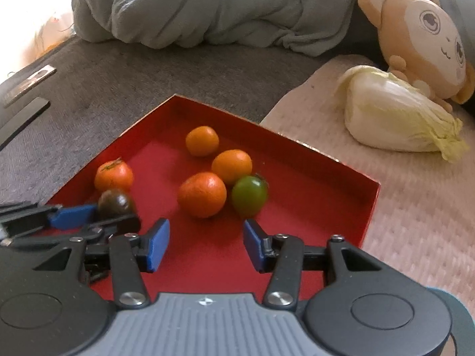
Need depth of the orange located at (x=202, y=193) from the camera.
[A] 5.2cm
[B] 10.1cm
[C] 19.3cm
[C]
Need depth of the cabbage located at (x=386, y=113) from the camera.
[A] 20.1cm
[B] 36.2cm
[A]
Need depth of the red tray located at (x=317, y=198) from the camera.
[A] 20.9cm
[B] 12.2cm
[A]
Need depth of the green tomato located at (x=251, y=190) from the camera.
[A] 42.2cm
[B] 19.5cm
[B]
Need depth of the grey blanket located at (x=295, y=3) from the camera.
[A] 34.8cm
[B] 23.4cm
[A]
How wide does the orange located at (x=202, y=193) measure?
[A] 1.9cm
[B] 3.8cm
[B]
